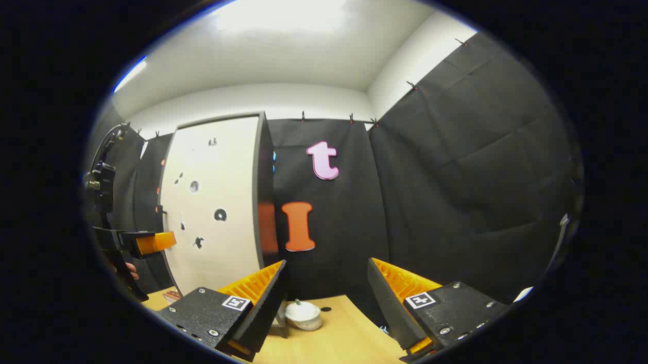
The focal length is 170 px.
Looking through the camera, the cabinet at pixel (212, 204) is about 41.4 cm away.
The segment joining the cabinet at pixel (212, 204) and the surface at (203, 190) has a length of 6.7 cm.
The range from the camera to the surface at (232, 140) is 49.9 cm.
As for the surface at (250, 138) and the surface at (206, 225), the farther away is the surface at (250, 138).
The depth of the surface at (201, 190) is 42.0 cm.
